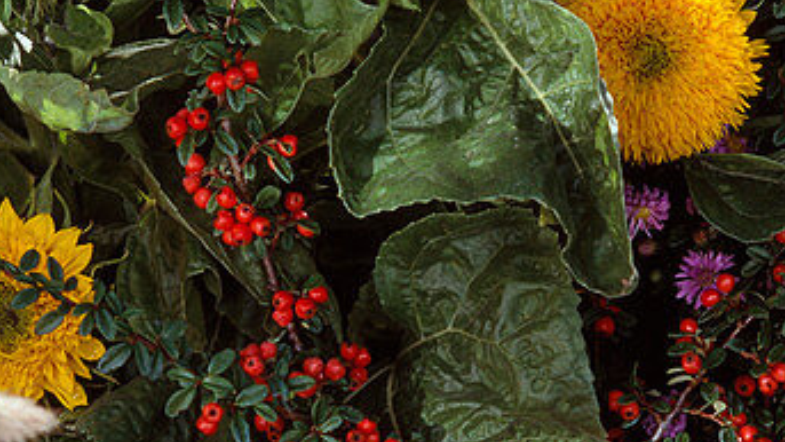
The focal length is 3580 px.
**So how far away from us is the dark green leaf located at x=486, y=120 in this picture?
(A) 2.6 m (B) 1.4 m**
(B)

